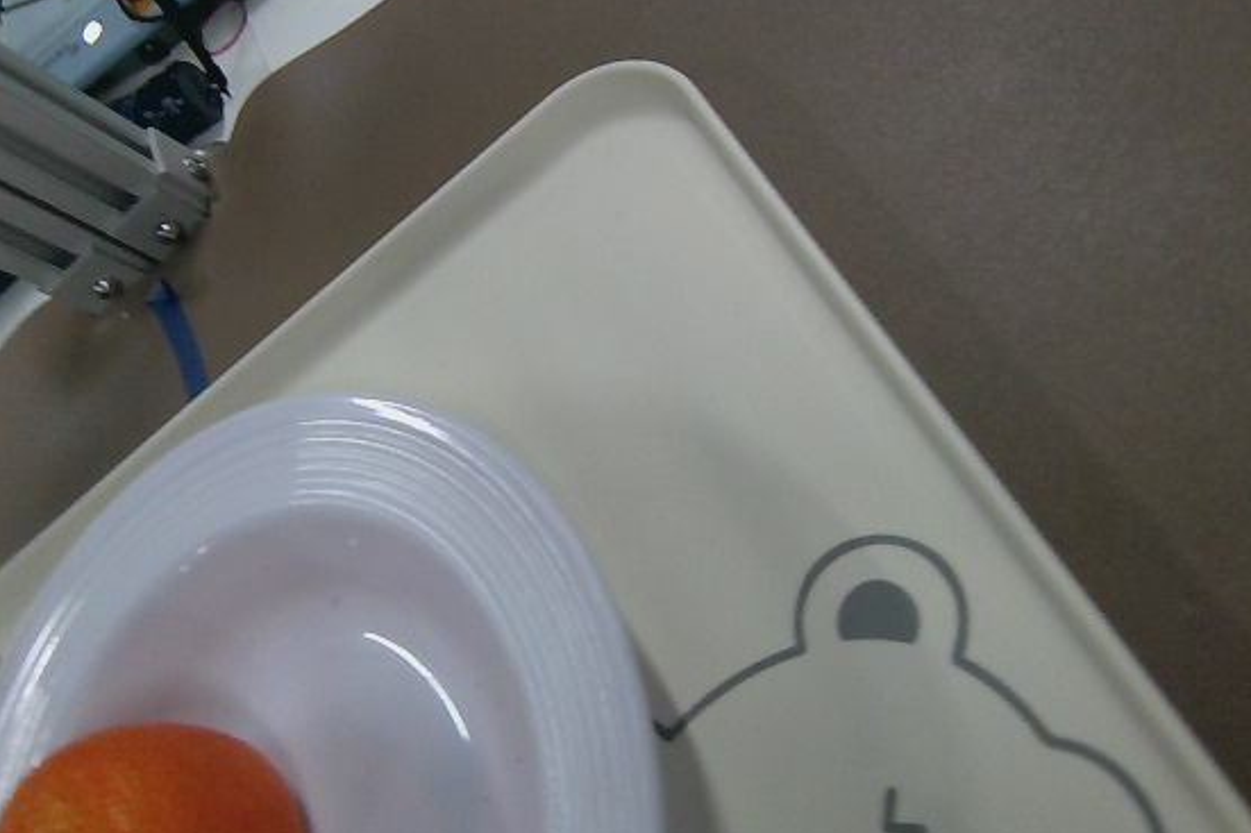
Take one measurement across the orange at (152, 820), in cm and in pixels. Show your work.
Physical size ≈ 6.5 cm
Endpoints: (1, 820), (303, 820)
Apparent size = 303 - 1 = 302 px
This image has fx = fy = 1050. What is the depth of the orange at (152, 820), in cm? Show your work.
Depth = focal length × physical size / apparent size = 1050 × 6.5 / 302 = 22.6 cm
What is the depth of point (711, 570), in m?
0.24
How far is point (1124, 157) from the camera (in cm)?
22.5
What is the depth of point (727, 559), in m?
0.24
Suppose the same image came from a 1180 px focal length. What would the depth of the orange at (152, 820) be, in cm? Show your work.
Depth = focal length × physical size / apparent size = 1180 × 6.5 / 302 = 25.4 cm
